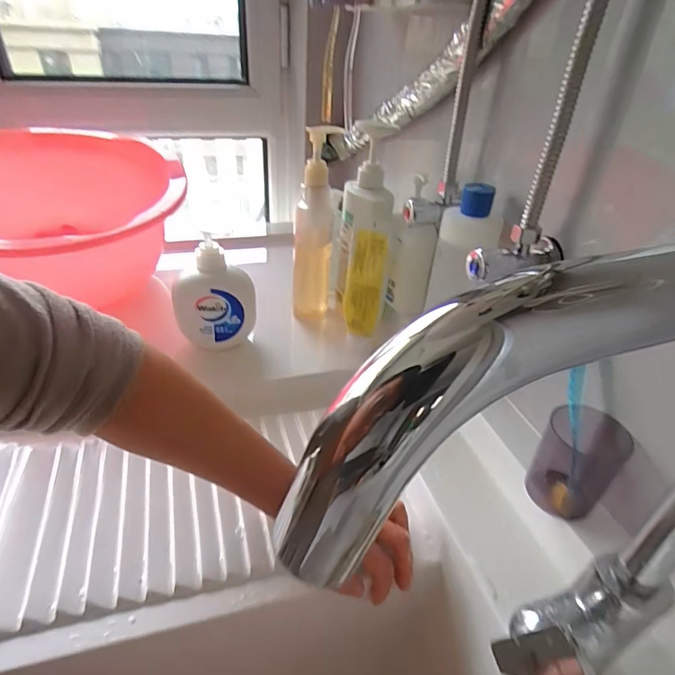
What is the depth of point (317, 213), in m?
0.615
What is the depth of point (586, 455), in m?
0.355
